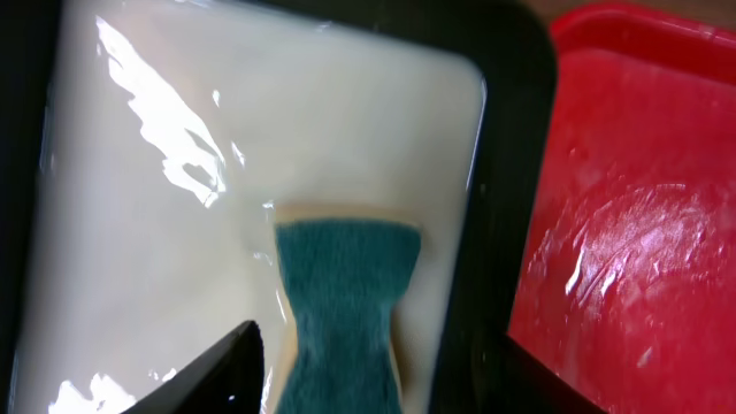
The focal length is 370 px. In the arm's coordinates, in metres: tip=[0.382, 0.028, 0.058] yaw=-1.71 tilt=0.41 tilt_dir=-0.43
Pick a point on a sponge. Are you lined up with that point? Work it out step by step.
Sponge: pixel (349, 253)
Going straight down, the gripper lands at: (352, 295)
Gap right in the picture ≈ -0.001 m
Gap up in the picture ≈ 0.016 m
Picture right, in the arm's axes = (cos(yaw), sin(yaw)) = (cos(-1.71), sin(-1.71)) = (-0.139, -0.990)
Picture up, in the arm's axes = (-sin(yaw), cos(yaw)) = (0.990, -0.139)
Move = gap right · picture right + gap up · picture up = -0.001 · (-0.139, -0.990) + 0.016 · (0.990, -0.139) = (0.016, -0.001) m
New position = tip + move = (0.382, 0.028) + (0.016, -0.001) = (0.398, 0.027) m
Length of the move = √(0.016² + (-0.001)²) = 0.016 m
Lined up (within 0.02 m)? 0.016 < 0.02, so yes
